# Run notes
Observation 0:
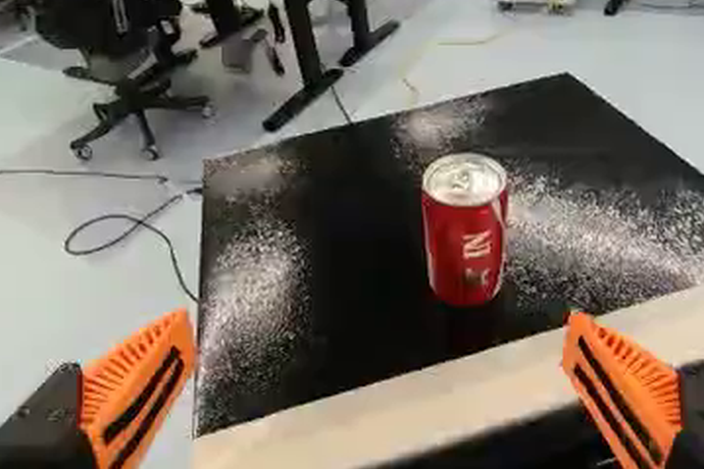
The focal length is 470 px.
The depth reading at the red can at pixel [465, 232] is 31 centimetres.
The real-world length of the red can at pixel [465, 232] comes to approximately 12 centimetres.
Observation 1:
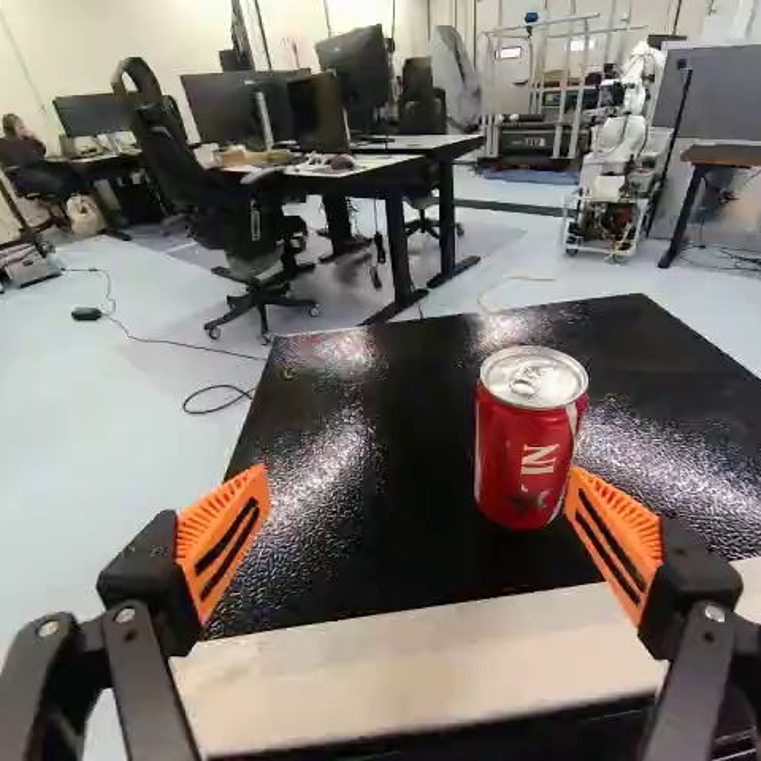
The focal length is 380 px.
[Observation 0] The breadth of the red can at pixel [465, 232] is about 5 centimetres.
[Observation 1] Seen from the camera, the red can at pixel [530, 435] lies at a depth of 19 centimetres.
